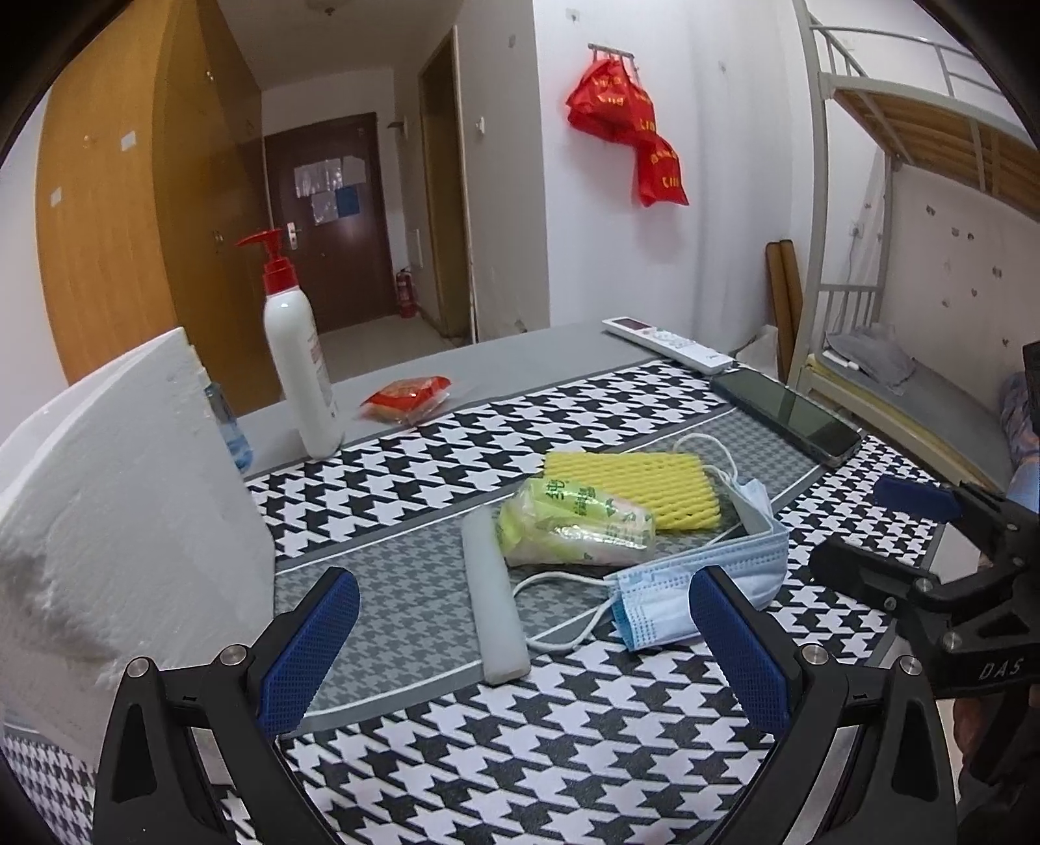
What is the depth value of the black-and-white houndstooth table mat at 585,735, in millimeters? 139
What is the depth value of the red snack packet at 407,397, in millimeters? 355
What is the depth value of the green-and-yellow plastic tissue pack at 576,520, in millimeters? 202
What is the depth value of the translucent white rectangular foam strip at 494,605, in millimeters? 187
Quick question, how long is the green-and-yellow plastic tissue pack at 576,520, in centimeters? 8.2
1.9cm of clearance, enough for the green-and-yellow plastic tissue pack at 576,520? no
